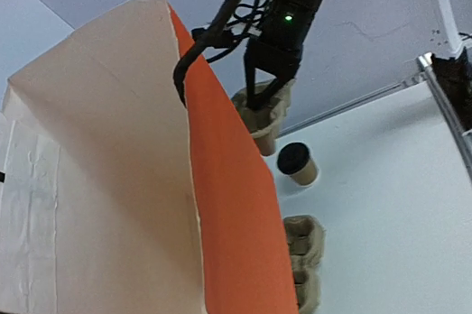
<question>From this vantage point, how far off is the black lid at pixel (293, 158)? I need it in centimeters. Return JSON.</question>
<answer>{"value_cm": 71.2}</answer>
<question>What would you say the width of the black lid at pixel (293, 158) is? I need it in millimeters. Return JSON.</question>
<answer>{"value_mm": 76}</answer>
